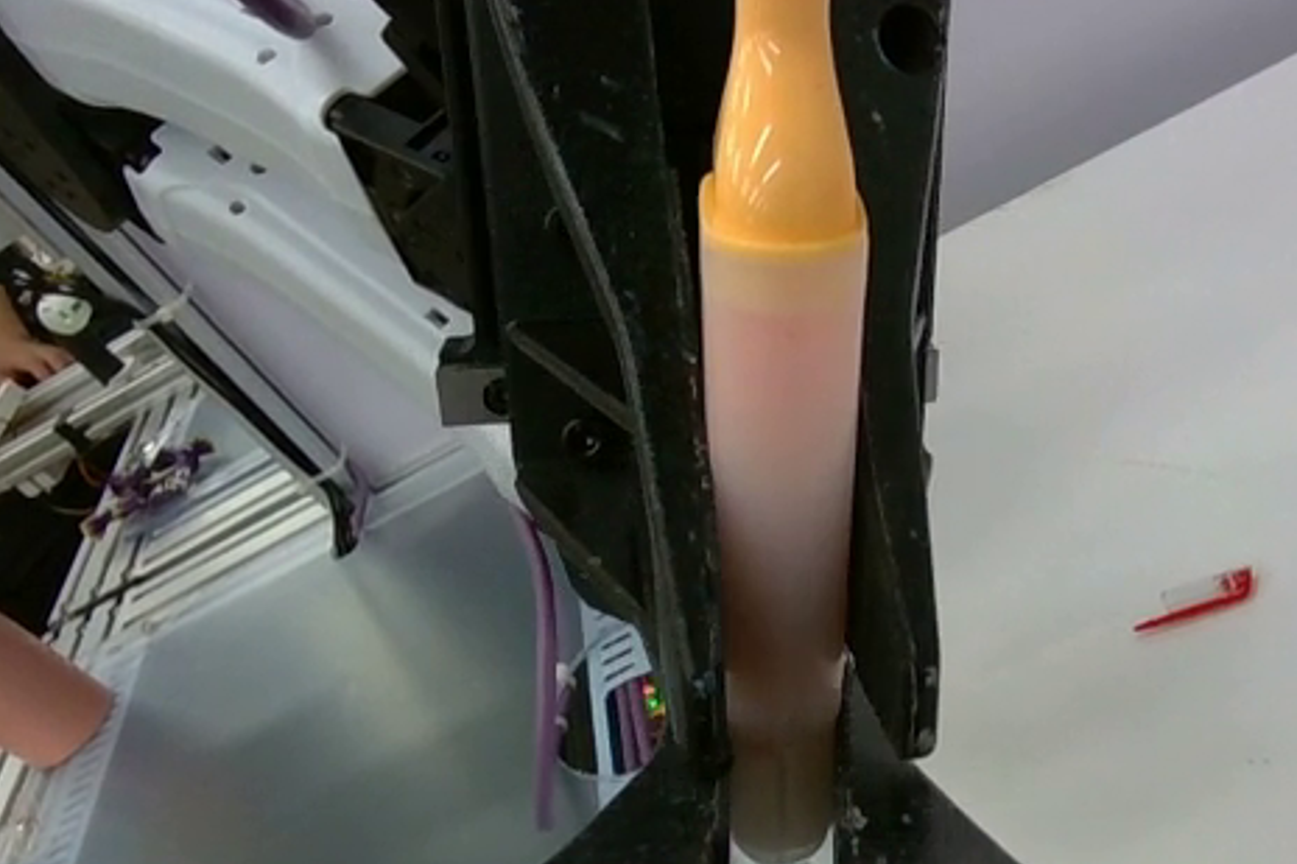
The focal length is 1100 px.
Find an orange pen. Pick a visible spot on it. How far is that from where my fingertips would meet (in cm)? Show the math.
Where the fingertips would meet: pixel (791, 698), depth ≈ 14.9 cm
Orange pen: pixel (784, 219), depth ≈ 8.6 cm
Ahead = object depth − fingertip depth = 8.6 − 14.9 = -6.3 cm
Right of the fingertips ≈ 0.0 cm
Down from the fingertips ≈ -4.7 cm
Total distance = √(ahead² + right² + down²) = √((-6.3)² + 0.0² + (-4.7)²) = 7.9 cm
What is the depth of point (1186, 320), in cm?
54.4
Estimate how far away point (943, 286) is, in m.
0.648
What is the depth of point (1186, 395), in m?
0.511
